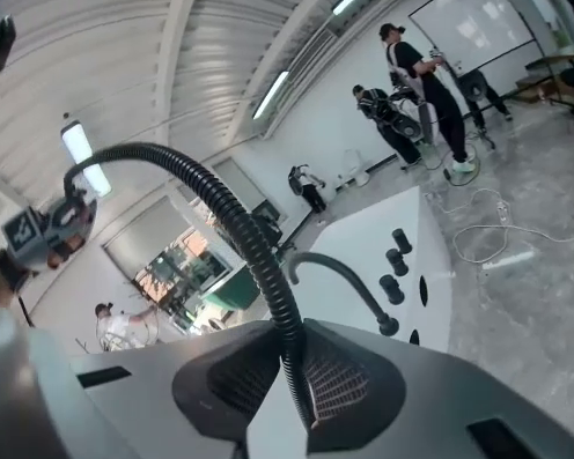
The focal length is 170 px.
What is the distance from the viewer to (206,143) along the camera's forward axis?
11.014 feet

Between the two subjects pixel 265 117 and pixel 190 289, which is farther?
pixel 265 117

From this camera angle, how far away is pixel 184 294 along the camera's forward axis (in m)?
2.97

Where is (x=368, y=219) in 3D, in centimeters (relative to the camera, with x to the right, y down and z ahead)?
(48.8, -6.4, 98.5)

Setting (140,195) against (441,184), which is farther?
(140,195)

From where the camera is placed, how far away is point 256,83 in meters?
2.52

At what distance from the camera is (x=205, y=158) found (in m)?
3.67

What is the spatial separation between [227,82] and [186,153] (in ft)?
5.09

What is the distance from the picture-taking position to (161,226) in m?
2.98

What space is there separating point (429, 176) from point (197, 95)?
11.050 feet

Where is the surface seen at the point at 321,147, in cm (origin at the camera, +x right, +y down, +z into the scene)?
(86.1, -210.5, 418.9)

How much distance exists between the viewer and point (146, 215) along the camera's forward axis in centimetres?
285.4

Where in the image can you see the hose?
[264, 274]

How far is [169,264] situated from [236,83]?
340.3cm

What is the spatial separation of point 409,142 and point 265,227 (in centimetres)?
311.1

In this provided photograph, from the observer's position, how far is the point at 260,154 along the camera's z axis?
452.4cm

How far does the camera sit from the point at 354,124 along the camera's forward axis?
339.1 cm

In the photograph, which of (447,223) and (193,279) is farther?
(193,279)
